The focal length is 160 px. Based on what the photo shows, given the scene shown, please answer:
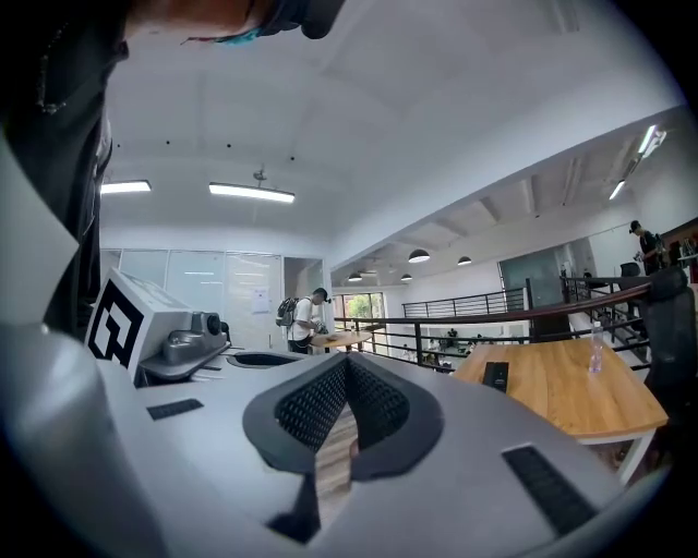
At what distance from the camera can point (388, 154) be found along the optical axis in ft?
6.966

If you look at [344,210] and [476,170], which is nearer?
[476,170]

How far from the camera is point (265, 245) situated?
292.3 cm

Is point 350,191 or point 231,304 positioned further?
point 350,191

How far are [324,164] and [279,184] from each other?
3.036 feet

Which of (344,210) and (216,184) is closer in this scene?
(216,184)

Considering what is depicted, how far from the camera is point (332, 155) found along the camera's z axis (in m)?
2.346

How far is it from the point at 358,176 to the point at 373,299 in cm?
592.3

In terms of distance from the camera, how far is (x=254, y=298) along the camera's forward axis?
2613mm

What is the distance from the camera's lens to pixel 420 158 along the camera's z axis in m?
1.673

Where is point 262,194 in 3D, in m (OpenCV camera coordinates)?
(-1.182, -1.074, 1.922)

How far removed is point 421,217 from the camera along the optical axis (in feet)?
5.549

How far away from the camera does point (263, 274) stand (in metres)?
2.797

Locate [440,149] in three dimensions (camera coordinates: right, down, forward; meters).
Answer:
(0.987, -1.389, 1.440)

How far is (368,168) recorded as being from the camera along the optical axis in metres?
2.537

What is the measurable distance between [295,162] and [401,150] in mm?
1694

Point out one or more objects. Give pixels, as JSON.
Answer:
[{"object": "tabletop", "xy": [545, 384]}]

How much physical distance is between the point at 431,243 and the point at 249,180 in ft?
20.523
